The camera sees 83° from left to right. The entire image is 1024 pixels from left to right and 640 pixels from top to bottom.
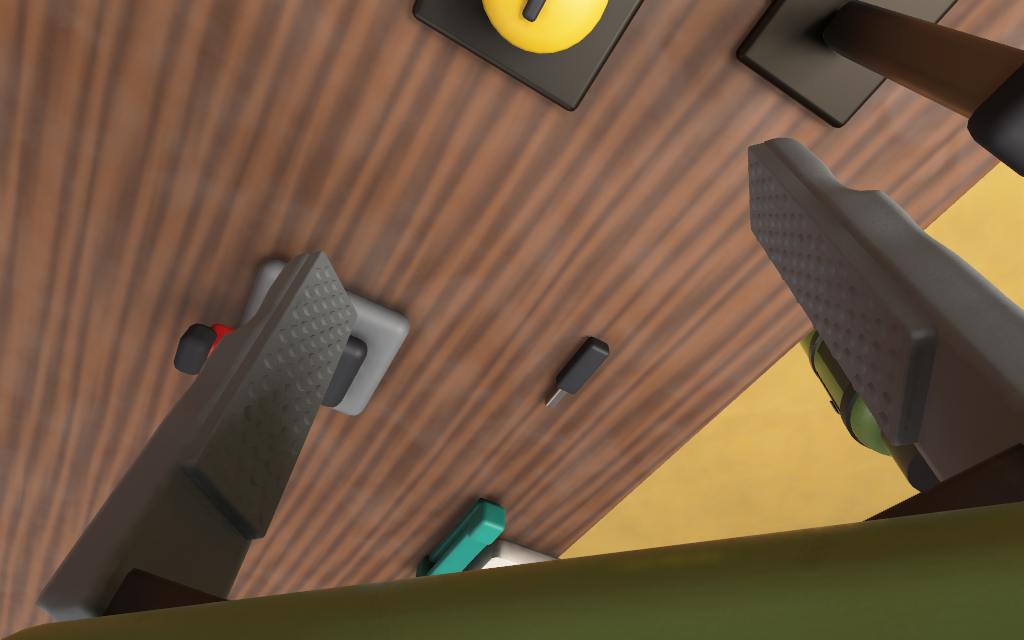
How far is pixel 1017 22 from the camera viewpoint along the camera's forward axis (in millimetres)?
264

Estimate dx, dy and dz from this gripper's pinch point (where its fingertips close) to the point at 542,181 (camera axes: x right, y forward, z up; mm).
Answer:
(12, 170, 56)

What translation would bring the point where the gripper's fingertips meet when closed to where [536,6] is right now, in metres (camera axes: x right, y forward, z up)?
(0.004, 0.076, 0.100)

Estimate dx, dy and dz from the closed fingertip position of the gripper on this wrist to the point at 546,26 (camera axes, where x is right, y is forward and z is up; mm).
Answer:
(9, 84, 97)

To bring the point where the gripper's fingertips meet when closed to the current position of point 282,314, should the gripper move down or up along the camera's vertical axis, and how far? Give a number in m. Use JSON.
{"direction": "down", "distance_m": 0.019}

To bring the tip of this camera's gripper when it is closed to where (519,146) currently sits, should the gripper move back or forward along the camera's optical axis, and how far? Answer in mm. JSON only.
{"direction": "forward", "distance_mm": 159}

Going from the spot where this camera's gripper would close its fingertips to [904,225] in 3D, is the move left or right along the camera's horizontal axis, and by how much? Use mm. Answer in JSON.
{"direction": "right", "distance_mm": 57}

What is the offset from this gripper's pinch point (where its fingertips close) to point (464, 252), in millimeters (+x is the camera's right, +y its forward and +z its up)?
(-33, 198, 20)

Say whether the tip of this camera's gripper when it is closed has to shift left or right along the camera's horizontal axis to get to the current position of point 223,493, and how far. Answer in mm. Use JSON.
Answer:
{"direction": "left", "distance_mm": 54}

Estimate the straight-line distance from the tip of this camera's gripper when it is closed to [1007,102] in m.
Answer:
0.132

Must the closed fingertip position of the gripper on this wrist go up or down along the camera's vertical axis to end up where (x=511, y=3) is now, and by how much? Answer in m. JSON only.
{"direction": "up", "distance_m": 0.103}

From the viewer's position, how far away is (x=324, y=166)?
0.313m

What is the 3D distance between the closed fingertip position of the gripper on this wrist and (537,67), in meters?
0.163

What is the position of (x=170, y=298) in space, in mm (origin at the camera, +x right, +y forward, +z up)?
(-219, 368, 14)

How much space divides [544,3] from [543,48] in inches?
0.70

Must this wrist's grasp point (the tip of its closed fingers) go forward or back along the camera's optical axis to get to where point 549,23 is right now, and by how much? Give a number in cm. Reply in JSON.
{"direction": "forward", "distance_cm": 8.3}

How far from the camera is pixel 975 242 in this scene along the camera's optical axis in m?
1.144

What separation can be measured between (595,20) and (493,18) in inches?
1.61

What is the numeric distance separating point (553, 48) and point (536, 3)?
0.020 meters

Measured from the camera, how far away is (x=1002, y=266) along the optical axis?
1.174m
